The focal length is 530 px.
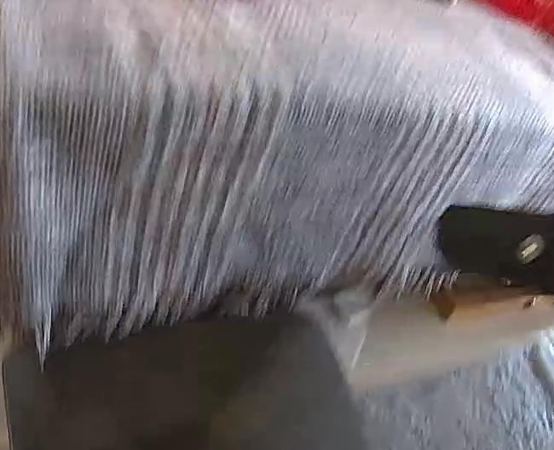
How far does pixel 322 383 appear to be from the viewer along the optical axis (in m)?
0.298

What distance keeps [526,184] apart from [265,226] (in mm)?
180

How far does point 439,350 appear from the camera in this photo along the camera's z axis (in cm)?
61.6

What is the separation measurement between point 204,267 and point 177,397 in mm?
78

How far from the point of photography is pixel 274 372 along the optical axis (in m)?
0.293

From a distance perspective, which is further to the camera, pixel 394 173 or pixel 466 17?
pixel 466 17

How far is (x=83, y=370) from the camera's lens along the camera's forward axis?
247 mm

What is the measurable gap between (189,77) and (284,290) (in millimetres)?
146

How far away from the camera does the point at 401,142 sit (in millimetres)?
239

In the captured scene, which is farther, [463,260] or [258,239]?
[258,239]

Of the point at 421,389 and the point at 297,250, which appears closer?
the point at 297,250

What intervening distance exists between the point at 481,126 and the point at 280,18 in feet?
0.367

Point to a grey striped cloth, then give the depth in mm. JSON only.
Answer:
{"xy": [2, 128], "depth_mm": 154}

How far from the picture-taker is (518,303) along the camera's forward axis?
0.661 meters

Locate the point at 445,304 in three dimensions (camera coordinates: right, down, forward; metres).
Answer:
(0.210, 0.090, 0.622)

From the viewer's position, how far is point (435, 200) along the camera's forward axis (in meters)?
0.281

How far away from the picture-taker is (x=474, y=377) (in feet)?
2.113

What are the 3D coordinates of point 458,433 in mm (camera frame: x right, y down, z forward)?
(232, 238, 578)
